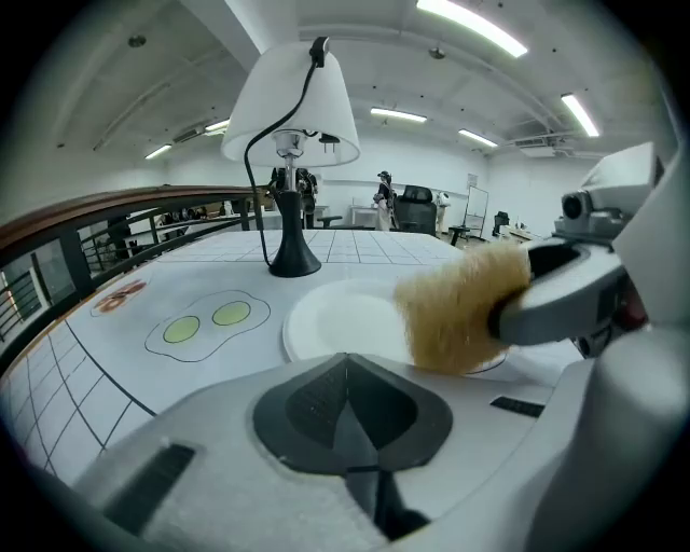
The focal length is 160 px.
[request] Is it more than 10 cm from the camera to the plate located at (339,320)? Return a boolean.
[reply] true
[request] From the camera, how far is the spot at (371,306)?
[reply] 19.1 cm or so.
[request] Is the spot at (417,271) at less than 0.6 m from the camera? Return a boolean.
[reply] true
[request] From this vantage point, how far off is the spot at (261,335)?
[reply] Approximately 14.3 cm.
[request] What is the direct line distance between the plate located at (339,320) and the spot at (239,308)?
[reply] Just about 12.3 cm.
